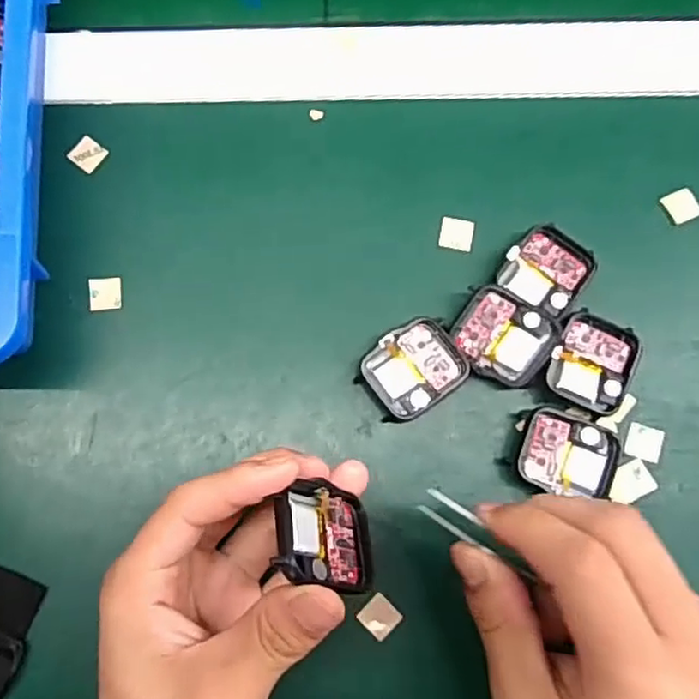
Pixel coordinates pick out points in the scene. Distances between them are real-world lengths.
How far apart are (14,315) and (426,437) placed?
192 millimetres

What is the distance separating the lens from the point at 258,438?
0.982 ft

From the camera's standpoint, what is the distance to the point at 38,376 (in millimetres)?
287

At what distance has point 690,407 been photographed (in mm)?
336

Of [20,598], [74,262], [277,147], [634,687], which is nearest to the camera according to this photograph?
[634,687]

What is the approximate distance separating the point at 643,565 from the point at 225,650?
0.463ft

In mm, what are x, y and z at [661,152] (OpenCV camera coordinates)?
(150, -97, 353)

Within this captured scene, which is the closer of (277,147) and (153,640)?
(153,640)

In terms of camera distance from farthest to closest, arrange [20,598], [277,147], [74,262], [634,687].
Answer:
[277,147], [74,262], [20,598], [634,687]

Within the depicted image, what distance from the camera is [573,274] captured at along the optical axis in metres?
0.329

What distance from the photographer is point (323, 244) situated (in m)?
0.326

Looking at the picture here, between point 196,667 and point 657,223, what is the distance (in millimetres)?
299

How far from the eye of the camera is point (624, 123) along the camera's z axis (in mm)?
350

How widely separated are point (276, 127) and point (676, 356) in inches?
8.99

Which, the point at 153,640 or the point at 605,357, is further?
the point at 605,357

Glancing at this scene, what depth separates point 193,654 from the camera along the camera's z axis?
21.3cm

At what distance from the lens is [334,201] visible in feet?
1.083

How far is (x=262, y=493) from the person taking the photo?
218mm

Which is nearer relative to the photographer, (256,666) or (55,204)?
(256,666)

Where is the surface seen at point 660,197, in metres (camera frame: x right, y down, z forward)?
(0.150, -0.075, 0.354)

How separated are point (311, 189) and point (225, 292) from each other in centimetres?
7.0

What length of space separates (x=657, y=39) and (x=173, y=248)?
1.035ft

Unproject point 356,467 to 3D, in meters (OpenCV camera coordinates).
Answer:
(0.001, 0.046, 0.251)
